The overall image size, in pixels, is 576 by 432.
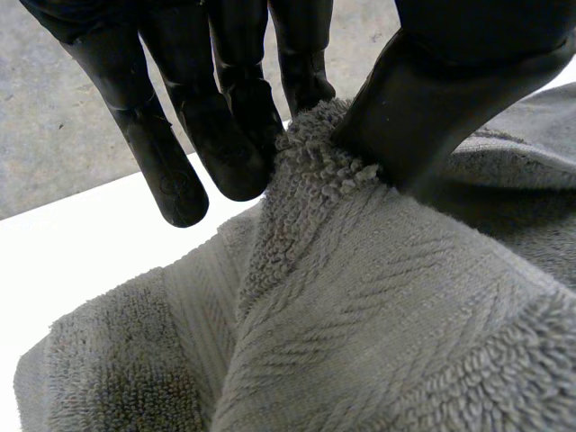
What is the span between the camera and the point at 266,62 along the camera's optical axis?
0.644 metres

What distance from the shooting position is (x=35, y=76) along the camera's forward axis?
0.483 m

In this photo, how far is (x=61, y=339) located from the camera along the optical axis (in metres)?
0.141

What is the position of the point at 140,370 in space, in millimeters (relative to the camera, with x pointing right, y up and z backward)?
(-55, -56, -129)

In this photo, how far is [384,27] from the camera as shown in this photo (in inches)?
29.68

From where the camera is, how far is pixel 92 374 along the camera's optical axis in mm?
126

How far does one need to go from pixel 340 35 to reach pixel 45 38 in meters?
0.507

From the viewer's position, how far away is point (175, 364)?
0.134 m

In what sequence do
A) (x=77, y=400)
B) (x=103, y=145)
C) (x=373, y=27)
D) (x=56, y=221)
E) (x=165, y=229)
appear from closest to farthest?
(x=77, y=400)
(x=165, y=229)
(x=56, y=221)
(x=103, y=145)
(x=373, y=27)

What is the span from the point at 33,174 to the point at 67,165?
4.6 centimetres

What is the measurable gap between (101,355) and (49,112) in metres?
0.501

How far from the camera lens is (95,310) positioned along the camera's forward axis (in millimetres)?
157

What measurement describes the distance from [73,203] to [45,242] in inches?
4.58

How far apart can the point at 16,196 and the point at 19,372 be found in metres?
0.475

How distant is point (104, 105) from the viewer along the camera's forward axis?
1.751 feet

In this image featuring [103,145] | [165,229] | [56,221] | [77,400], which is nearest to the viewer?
[77,400]

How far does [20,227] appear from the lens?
0.444 metres

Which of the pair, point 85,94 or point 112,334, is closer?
point 112,334

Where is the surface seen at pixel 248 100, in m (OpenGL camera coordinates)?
(-0.014, 0.041, -0.122)

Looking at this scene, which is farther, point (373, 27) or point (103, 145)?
point (373, 27)

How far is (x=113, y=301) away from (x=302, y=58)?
0.134m

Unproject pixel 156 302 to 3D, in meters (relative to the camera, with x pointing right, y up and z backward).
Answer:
(-0.061, -0.039, -0.162)

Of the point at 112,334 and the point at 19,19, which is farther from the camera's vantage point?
the point at 19,19
